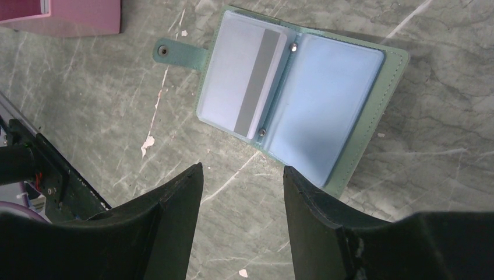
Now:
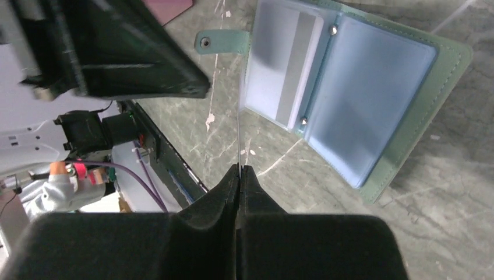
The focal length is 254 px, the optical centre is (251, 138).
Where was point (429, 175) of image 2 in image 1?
[379, 169]
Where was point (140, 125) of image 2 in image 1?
[40, 160]
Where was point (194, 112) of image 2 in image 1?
[126, 137]
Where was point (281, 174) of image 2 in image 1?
[233, 194]
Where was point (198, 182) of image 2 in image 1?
hidden
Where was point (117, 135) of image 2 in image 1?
[1, 171]
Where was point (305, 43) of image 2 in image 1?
[269, 55]
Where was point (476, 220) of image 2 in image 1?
[419, 204]
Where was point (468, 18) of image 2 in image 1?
[396, 41]
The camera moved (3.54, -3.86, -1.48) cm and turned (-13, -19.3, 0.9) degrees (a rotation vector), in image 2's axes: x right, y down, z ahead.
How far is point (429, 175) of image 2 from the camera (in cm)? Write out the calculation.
Same point in image 1: (379, 169)
Lens distortion: small
With the camera's turn undone = (379, 169) rotated by (13, 19.3, -0.9) degrees = (514, 108)
Shift in x = 514 - 429 = 85 px
Pixels from centre = 514 - 251 = 263 px
Depth = (focal length × move right - pixels from centre × move ahead) / shift = (254 × 3.54 - 263 × (-1.48)) / 85 = (899.16 - (-389.24)) / 85 = 1288.4 / 85 = 15.2 cm
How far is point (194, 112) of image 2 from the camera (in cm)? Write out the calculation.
Same point in image 1: (126, 137)
Lens distortion: small
With the camera's turn undone = (126, 137) rotated by (13, 19.3, -0.9) degrees = (218, 82)
Shift in y = 82 - 112 = -30 px
Pixels from centre = 82 - 138 = -56 px
Depth = (focal length × move down - pixels from centre × move ahead) / shift = (254 × (-3.86) - (-56) × (-1.48)) / (-30) = (-980.44 - 82.88) / (-30) = -1063.32 / (-30) = 35.4 cm
